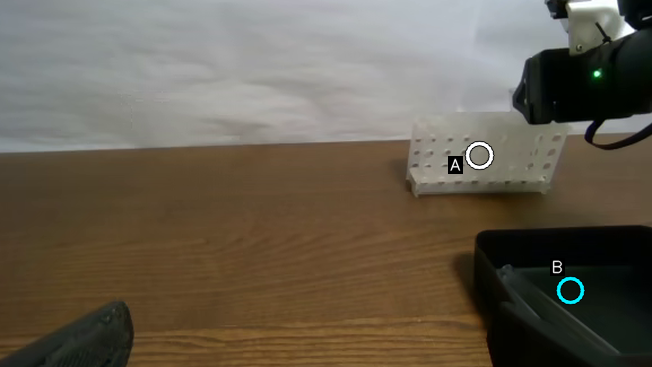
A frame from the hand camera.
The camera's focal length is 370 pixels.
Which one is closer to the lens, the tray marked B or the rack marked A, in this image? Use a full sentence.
Of the two, the tray marked B and the rack marked A, the one nearest the camera is the tray.
